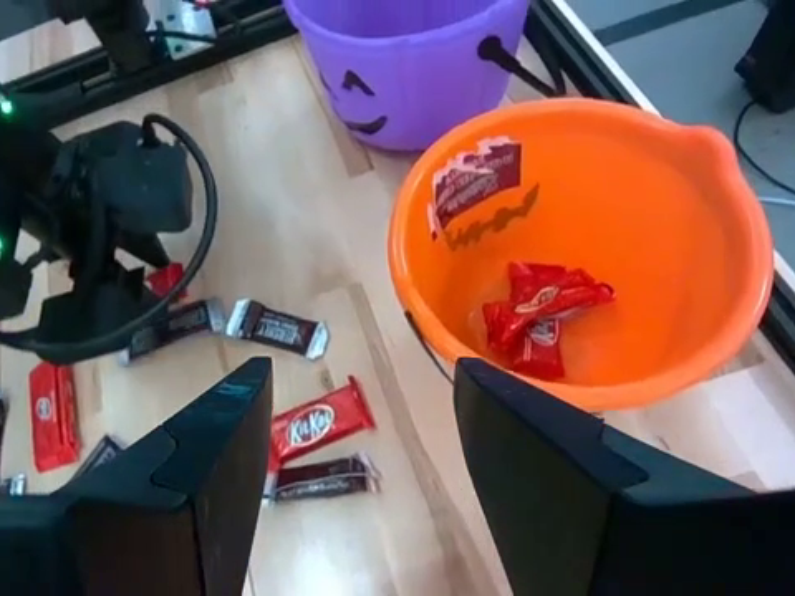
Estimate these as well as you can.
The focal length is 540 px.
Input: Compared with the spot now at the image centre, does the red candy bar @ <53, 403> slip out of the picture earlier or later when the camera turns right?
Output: earlier
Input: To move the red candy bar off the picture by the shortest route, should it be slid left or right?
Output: left
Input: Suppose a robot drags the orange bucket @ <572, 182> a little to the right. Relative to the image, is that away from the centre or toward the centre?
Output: away from the centre
